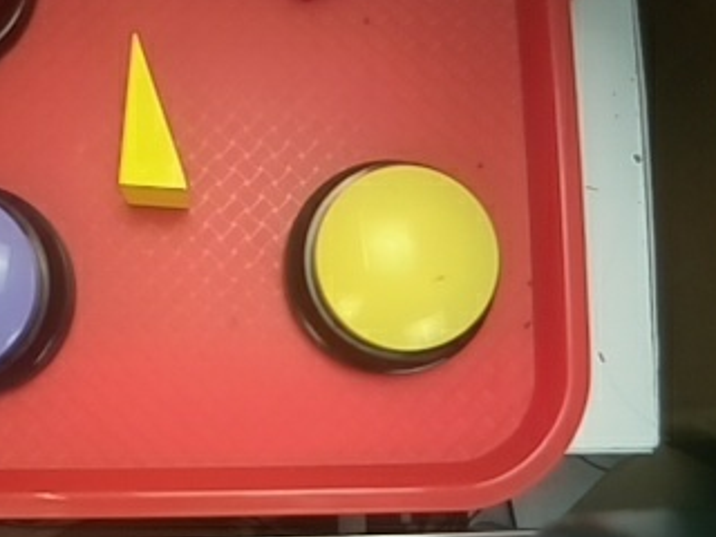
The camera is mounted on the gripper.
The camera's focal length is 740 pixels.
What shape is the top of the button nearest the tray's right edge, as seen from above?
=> Round, slightly domed
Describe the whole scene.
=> A red tray with a raised rim holds a yellow wedge-shaped block and a big yellow button on a black base. A blue-purple button is partly cut off at the left, and bits of other objects show at the top edge. The tray rests on a pale surface with a dark area beyond it on the right.
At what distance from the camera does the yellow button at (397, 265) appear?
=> The distance between the lens and the yellow button at (397, 265) is 29.0 cm.
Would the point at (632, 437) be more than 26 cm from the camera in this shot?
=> yes
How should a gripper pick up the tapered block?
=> Close the fingers on its two long sides near the wide end, since the pointed tip gives little to hold.
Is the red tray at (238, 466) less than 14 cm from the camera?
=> no
